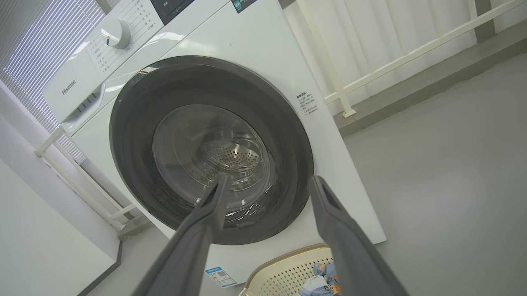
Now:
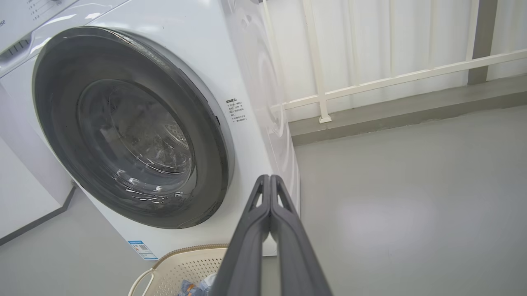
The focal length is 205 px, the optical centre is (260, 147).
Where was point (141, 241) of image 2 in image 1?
[218, 268]
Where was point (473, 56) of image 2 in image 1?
[478, 14]
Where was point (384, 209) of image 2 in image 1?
[451, 174]
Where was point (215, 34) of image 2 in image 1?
[280, 38]
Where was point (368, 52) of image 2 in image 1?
[374, 39]
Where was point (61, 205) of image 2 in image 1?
[115, 260]
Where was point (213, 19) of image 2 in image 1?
[276, 25]
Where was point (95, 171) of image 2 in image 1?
[172, 201]
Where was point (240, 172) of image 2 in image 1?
[316, 165]
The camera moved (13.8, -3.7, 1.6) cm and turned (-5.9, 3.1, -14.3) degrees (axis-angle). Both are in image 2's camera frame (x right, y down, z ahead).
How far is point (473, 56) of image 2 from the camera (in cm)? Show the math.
Same point in image 1: (478, 14)
Lens distortion: too large to triangulate
Estimated depth ~ 92.4 cm
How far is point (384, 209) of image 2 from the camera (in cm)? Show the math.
Same point in image 1: (451, 174)
Lens distortion: too large to triangulate
Estimated depth ~ 64.9 cm
